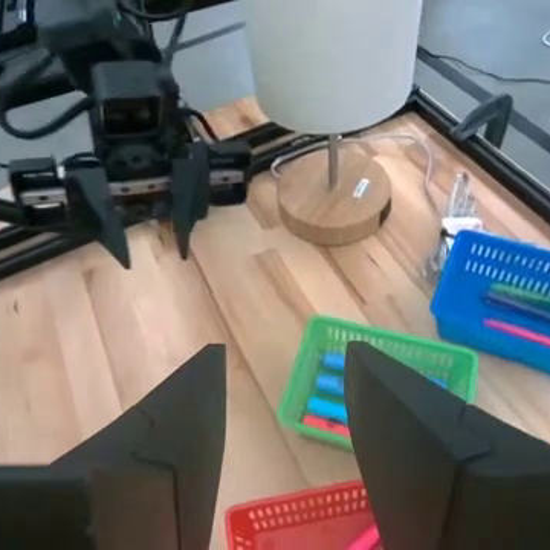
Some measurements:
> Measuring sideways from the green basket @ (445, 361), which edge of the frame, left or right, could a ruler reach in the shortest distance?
right
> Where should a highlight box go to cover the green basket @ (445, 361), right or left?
right
